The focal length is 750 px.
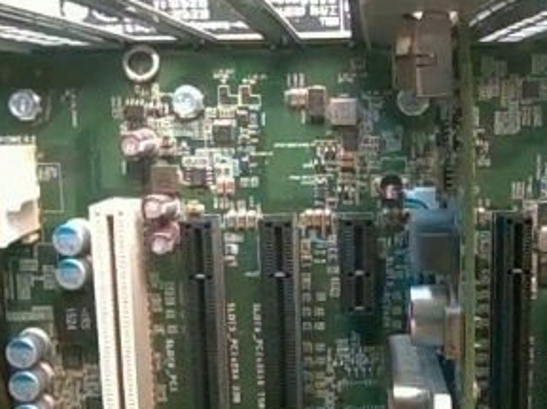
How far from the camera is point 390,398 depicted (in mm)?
138

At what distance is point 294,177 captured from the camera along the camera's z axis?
19.8 centimetres

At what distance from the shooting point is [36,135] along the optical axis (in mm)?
204

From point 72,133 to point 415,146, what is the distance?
0.09 meters

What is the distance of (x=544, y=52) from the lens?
0.611ft

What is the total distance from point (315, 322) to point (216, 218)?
0.04m

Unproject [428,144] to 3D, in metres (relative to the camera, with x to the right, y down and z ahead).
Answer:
(0.041, -0.016, 0.193)

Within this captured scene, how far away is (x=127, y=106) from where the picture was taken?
0.657 ft

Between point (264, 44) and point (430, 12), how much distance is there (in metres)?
0.08

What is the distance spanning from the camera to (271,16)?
14.0 centimetres

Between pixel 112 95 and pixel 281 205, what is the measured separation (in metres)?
0.05

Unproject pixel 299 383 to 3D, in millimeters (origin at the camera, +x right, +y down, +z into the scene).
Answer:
(8, 49, 203)

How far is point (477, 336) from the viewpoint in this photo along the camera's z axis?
0.20 metres

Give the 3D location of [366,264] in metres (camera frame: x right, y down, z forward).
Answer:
(0.025, 0.016, 0.195)

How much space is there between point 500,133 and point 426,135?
0.02 metres

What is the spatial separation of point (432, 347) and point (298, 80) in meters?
0.08

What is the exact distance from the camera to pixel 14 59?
201 millimetres

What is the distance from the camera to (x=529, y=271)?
188 millimetres
